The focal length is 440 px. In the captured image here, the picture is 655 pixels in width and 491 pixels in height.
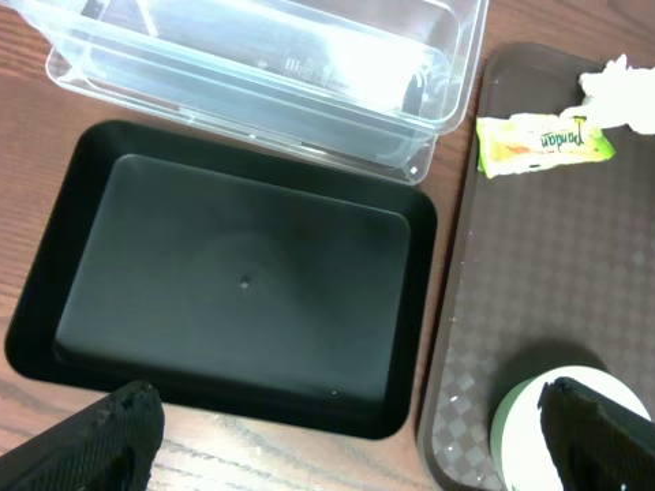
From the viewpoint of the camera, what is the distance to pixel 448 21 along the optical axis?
344 mm

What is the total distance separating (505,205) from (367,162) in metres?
0.128

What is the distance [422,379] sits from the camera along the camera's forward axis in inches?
13.50

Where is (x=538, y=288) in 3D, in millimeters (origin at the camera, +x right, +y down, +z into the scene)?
(180, 37, 369)

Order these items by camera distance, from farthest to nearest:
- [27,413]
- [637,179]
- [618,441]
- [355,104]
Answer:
[637,179], [27,413], [355,104], [618,441]

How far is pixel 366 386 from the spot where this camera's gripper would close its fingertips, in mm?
256

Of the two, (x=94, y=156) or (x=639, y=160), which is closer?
(x=94, y=156)

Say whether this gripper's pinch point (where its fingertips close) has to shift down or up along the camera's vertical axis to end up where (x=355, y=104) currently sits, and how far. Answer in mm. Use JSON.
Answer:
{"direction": "up", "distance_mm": 125}

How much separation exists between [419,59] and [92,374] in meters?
0.372

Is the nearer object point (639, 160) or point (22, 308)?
point (22, 308)

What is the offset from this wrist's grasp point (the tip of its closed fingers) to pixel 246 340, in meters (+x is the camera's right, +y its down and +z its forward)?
(-0.065, 0.038, 0.243)

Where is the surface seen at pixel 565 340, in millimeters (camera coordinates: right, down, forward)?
(200, 80, 361)

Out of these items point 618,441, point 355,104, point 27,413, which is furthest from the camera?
point 27,413

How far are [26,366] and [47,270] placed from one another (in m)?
0.064

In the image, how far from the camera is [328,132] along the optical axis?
0.343m

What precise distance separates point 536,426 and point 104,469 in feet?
1.006

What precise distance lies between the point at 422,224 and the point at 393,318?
79mm

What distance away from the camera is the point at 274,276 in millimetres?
352

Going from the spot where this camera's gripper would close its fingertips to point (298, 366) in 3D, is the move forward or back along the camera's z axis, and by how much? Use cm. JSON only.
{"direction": "forward", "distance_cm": 24.2}

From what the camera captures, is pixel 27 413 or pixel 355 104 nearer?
pixel 355 104

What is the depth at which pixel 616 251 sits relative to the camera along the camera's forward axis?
0.384 m

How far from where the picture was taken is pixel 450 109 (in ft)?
0.965

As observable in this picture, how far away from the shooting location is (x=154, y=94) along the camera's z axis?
0.367 metres

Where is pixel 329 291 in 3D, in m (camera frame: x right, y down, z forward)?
(0.002, 0.036, 0.352)

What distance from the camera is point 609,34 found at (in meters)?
0.441

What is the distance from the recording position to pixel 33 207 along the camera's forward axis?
1.145 feet

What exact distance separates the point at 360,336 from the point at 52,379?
0.217 metres
